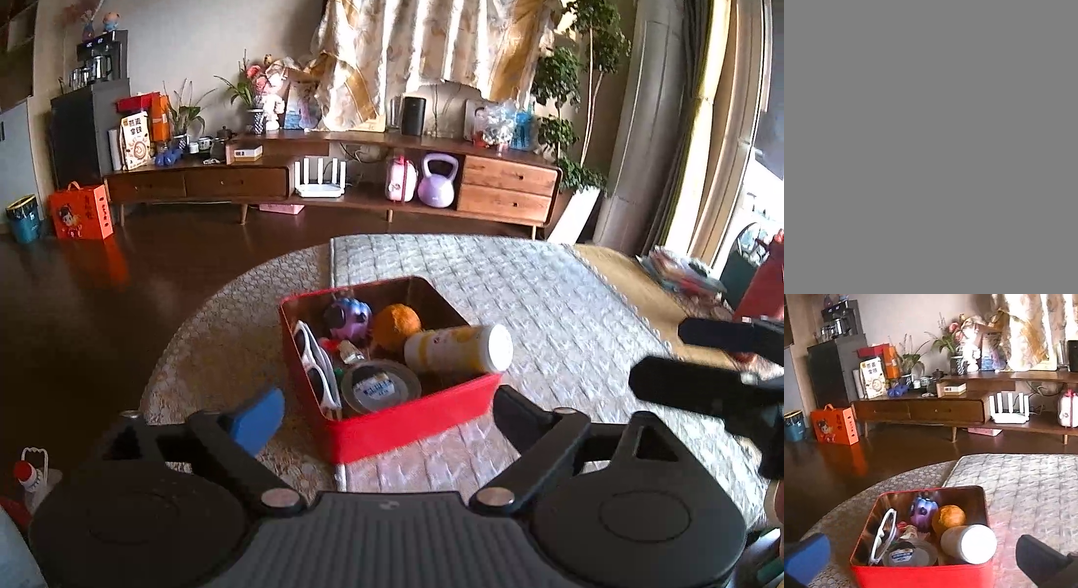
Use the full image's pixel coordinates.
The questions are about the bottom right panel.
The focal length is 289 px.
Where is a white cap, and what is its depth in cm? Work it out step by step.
Location: (969, 544)
Opposite edges: (971, 563), (984, 525)
Size in the image = sqrt((984 - 971)^2 + (563 - 525)^2) = 40 px
Physical size: about 4.5 cm
Distance = focal length * physical size / size in the image = 289 * 4.5 / 40 = 32.5 cm
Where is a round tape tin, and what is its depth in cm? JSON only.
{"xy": [909, 556], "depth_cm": 37.3}
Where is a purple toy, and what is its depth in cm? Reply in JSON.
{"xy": [924, 511], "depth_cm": 45.0}
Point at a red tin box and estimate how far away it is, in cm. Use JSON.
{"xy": [922, 581], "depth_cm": 33.3}
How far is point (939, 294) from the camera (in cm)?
189.5
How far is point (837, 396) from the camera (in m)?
2.415
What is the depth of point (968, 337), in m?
1.879
